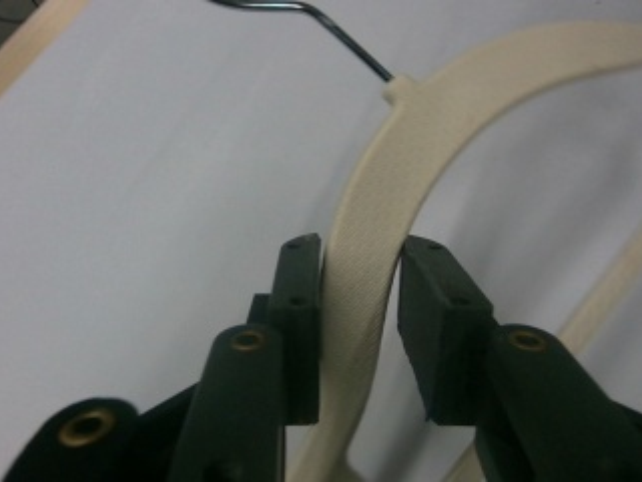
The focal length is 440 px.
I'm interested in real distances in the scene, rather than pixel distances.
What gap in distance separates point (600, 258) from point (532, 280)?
2.3 centimetres

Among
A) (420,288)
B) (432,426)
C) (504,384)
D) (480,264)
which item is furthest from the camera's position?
(480,264)

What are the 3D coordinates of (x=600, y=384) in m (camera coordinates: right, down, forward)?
(0.081, 0.041, 0.124)

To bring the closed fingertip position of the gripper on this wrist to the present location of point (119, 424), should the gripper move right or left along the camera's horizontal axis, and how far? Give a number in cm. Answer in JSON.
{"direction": "left", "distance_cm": 3.8}

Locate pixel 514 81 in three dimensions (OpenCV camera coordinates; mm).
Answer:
(46, -37, 101)

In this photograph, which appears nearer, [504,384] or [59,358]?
[504,384]

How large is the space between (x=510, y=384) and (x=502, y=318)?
83mm

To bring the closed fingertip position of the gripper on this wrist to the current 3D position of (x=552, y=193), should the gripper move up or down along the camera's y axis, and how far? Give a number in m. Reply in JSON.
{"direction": "up", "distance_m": 0.024}

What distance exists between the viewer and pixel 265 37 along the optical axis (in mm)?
239

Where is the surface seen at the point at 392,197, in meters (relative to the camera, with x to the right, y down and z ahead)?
(0.017, -0.010, 0.101)

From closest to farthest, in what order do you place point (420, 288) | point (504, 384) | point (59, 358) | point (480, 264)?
point (504, 384) → point (420, 288) → point (480, 264) → point (59, 358)

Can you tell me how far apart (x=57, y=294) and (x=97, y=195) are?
5.1 cm

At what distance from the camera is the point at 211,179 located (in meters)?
0.199

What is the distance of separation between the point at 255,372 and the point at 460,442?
0.088m

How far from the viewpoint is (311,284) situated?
0.284 feet

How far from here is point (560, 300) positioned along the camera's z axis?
0.137m

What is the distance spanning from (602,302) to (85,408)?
0.140 meters

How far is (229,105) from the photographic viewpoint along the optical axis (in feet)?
0.722

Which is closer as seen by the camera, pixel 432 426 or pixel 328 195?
pixel 432 426

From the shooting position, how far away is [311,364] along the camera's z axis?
7.9 cm

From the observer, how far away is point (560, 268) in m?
0.142

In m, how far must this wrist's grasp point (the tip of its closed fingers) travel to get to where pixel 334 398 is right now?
0.033

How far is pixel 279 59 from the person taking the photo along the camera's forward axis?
226 millimetres

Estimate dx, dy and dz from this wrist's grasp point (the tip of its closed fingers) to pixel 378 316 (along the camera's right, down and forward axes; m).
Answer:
(0.002, 0.010, -0.014)

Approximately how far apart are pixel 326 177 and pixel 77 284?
0.118m

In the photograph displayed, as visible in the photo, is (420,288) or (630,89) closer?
(420,288)

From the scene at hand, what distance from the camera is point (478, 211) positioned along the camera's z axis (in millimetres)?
158
